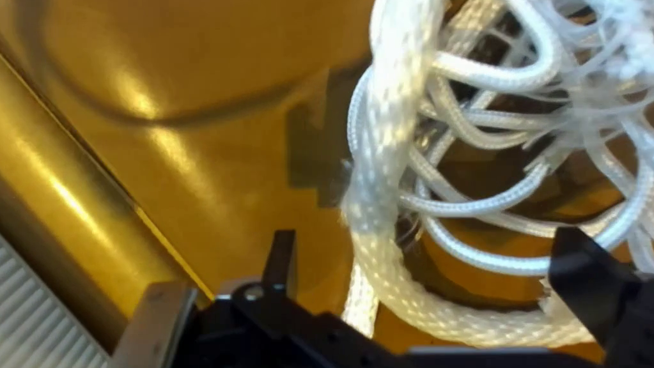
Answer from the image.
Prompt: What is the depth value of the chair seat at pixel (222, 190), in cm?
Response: Roughly 20.9 centimetres

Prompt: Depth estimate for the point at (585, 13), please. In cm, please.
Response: Roughly 15.8 centimetres

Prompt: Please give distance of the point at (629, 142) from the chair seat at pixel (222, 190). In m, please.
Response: Roughly 0.167 metres

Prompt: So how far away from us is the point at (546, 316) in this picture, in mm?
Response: Roughly 200 millimetres

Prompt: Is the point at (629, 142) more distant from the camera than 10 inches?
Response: Nope

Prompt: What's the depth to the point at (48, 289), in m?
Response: Roughly 0.232 metres

